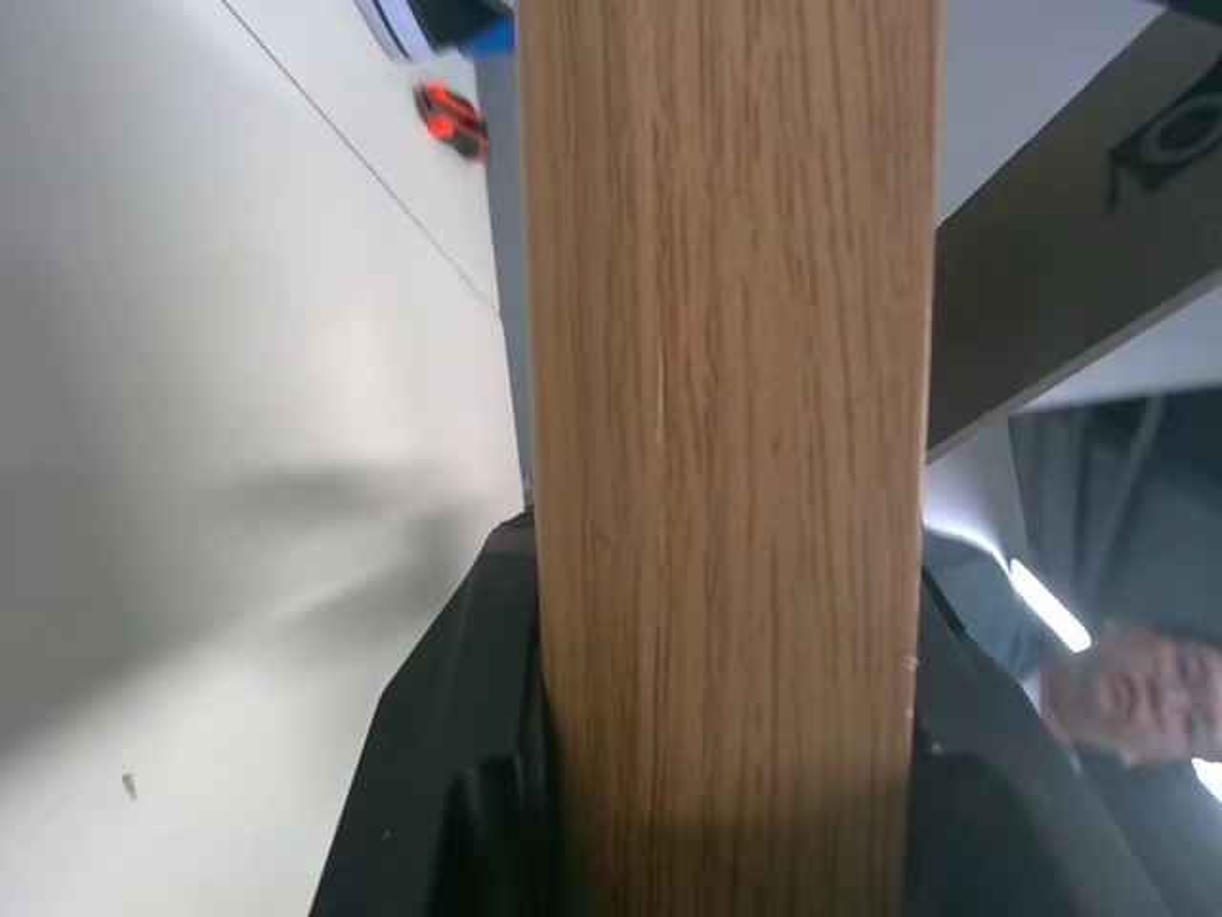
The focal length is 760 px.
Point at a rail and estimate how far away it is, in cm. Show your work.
Location: (726, 459)
Edge pixels: (533, 458), (923, 458)
Span in the image = 923 - 533 = 390 px
True span ≈ 2.9 cm
Depth = focal length × true span / span in the image = 760 × 2.9 / 390 = 5.7 cm
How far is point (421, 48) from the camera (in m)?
0.44
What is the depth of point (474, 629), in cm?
6.8
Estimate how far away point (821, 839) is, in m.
0.06
